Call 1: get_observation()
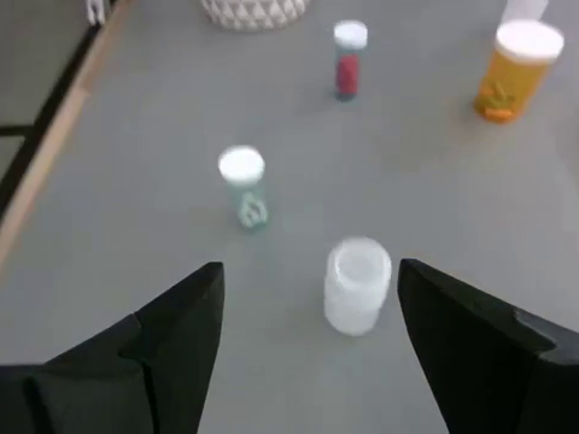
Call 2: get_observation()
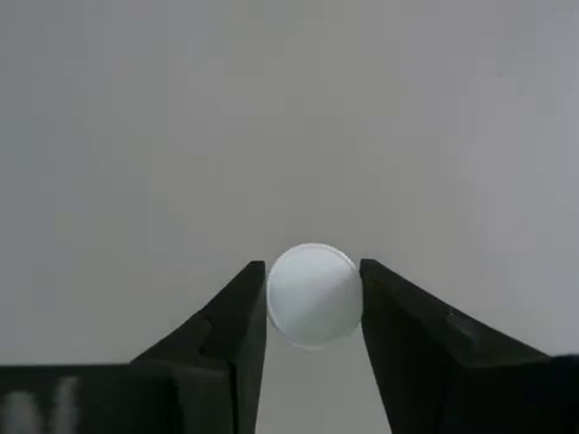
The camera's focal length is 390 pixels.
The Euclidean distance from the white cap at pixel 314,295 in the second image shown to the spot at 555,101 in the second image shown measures 19.0 cm.
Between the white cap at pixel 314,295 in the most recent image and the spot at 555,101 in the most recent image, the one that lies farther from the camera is the spot at 555,101 in the most recent image.
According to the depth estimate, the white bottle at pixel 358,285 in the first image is 18.4 cm from the camera.
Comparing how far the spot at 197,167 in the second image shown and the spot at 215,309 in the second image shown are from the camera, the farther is the spot at 197,167 in the second image shown.
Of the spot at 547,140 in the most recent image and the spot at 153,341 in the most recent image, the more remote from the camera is the spot at 547,140 in the most recent image.
